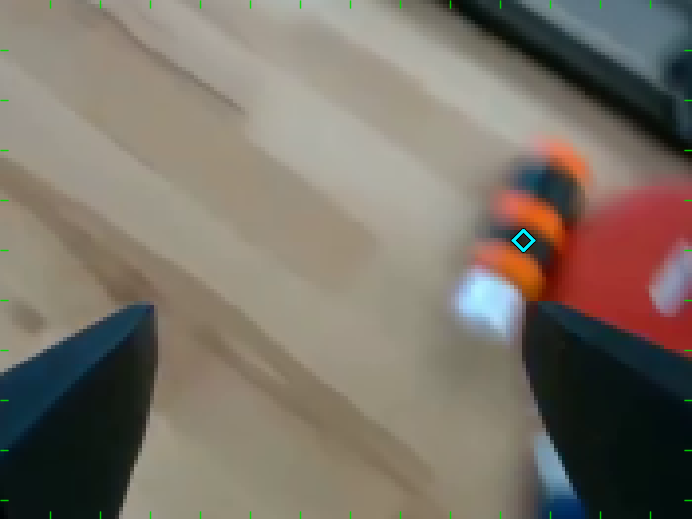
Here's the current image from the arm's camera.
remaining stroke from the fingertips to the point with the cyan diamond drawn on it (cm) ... 18
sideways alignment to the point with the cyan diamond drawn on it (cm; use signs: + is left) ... -9
